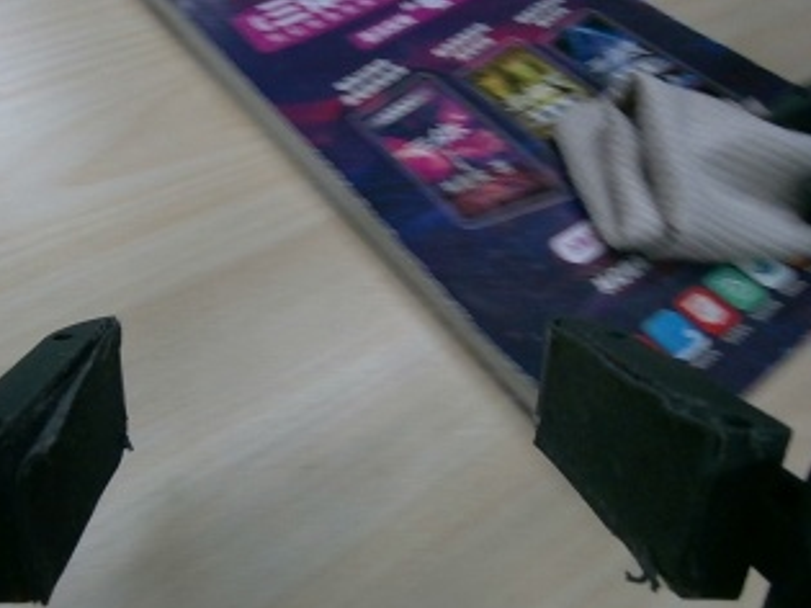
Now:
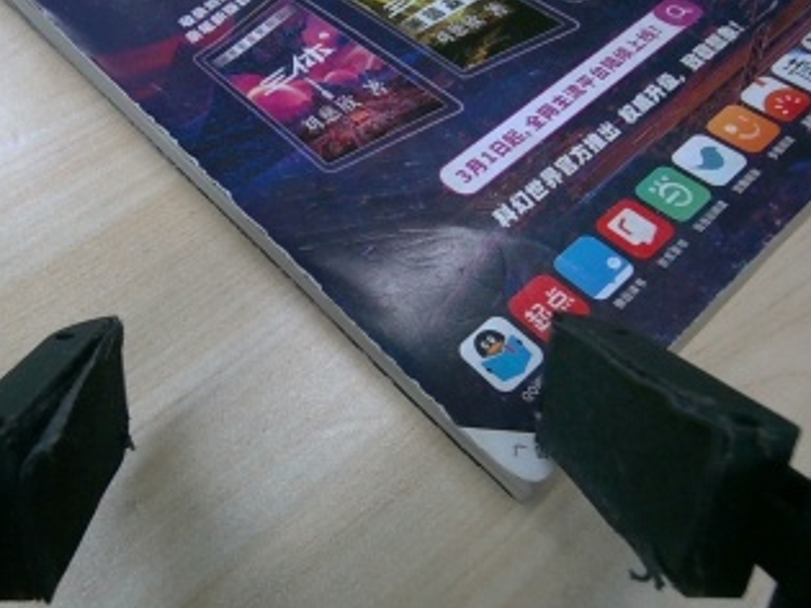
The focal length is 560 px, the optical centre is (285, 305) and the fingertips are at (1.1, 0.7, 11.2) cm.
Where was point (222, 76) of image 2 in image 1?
[373, 136]
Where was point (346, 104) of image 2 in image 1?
[477, 176]
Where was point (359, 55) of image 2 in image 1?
[487, 137]
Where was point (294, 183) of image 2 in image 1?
[438, 232]
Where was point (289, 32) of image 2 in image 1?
[431, 110]
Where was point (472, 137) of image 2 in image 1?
[578, 219]
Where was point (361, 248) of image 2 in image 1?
[493, 291]
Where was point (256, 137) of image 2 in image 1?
[405, 191]
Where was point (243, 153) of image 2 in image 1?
[398, 202]
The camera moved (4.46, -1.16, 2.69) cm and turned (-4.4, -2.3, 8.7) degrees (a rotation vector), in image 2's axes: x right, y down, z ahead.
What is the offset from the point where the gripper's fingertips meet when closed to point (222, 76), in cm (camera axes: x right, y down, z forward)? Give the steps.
Same point in image 1: (373, 136)
Lens distortion: small
With the camera's turn undone = (373, 136) rotated by (4.4, 2.3, -8.7) degrees = (368, 73)
Parallax in x = 368 − 222 = 146 px
Pixels from centre = 368 − 285 = 83 px
Depth = (focal length × move right − pixels from centre × move ahead) / parallax = (560 × 4.46 − 83 × 2.69) / 146 = (2497.6 − 223.27) / 146 = 2274.33 / 146 = 15.6 cm
Right of the camera = (x − centre x) × depth / focal length = (222 − 285) × 15.6 / 560 = -1.8 cm
Down from the camera = (y − centre y) × depth / focal length = (76 − 305) × 15.6 / 560 = -6.4 cm
Offset = (right, down, depth) − fingertips = (-1.8, -6.4, 15.6) − (1.1, 0.7, 11.2) = (-2.9, -7.1, 4.4) cm
Between the fingers? no
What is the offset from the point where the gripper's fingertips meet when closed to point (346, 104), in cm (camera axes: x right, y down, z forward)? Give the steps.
Same point in image 1: (477, 176)
Lens distortion: small
With the camera's turn undone = (477, 176) rotated by (4.4, 2.3, -8.7) degrees = (481, 97)
Parallax in x = 481 − 346 = 135 px
Pixels from centre = 481 − 285 = 196 px
Depth = (focal length × move right − pixels from centre × move ahead) / parallax = (560 × 4.46 − 196 × 2.69) / 135 = (2497.6 − 527.24) / 135 = 1970.36 / 135 = 14.6 cm
Right of the camera = (x − centre x) × depth / focal length = (346 − 285) × 14.6 / 560 = 1.6 cm
Down from the camera = (y − centre y) × depth / focal length = (104 − 305) × 14.6 / 560 = -5.2 cm
Offset = (right, down, depth) − fingertips = (1.6, -5.2, 14.6) − (1.1, 0.7, 11.2) = (0.5, -5.9, 3.4) cm
Between the fingers? no
